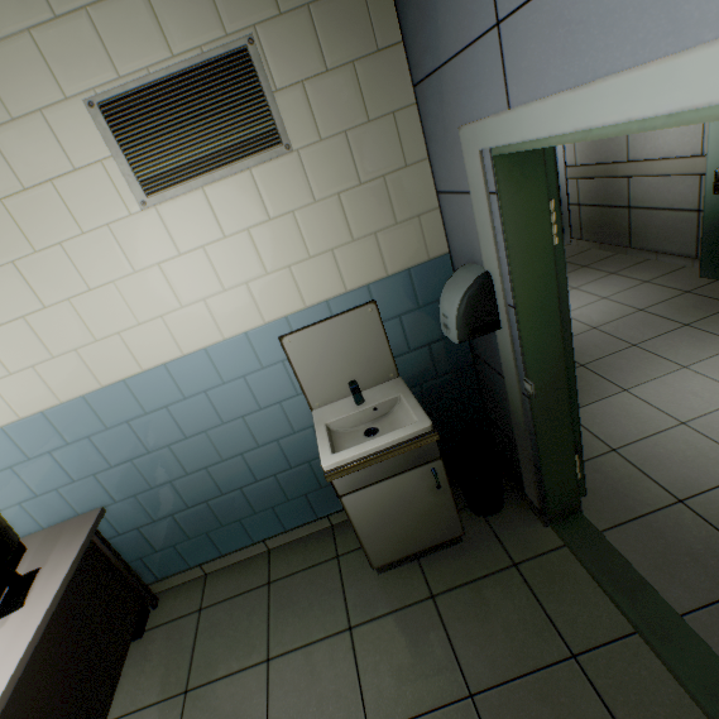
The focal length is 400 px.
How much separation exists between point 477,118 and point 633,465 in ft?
7.59

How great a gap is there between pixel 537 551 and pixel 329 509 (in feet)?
4.51

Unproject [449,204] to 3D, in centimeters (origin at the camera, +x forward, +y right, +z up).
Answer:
(210, 45, 78)

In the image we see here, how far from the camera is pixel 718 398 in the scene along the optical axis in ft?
9.52

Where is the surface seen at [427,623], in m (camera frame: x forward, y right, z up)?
(2.14, 0.37, -1.42)

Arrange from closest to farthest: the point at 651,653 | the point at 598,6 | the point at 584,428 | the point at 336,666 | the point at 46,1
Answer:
1. the point at 598,6
2. the point at 46,1
3. the point at 651,653
4. the point at 336,666
5. the point at 584,428

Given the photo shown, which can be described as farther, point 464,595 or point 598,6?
point 464,595

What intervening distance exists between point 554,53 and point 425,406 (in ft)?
6.45

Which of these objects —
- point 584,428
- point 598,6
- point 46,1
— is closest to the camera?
point 598,6

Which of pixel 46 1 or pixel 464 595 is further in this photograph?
pixel 464 595

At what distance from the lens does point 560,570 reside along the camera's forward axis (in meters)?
2.18

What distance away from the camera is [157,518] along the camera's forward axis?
2655 mm

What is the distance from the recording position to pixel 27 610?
1.90 m

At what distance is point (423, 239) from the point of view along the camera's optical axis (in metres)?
2.30

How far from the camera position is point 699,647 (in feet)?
5.62

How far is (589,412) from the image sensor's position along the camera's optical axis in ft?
10.4

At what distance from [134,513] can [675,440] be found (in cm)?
360

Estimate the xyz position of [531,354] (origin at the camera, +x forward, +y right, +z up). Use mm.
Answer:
(1935, 803, 20)

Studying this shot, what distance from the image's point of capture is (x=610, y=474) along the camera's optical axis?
2.62 metres

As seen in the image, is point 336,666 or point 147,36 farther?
point 336,666

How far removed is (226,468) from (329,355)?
40.5 inches

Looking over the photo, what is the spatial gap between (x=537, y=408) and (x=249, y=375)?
62.9 inches

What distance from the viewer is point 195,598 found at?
108 inches
